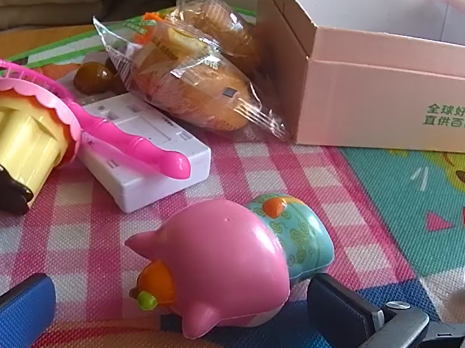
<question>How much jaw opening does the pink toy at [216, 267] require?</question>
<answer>That'd be about 4.6 centimetres.</answer>
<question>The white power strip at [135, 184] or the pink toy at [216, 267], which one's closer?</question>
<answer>The pink toy, it seems.</answer>
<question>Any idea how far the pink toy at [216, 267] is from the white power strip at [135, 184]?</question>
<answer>I'd say 7.2 centimetres.</answer>
